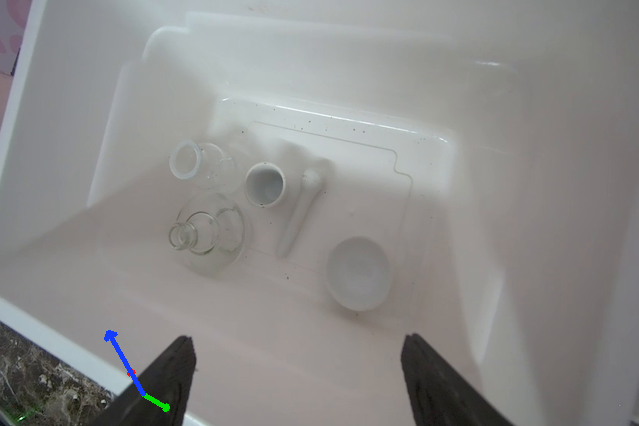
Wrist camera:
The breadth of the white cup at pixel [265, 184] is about 4 cm.
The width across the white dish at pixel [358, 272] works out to 6 cm.
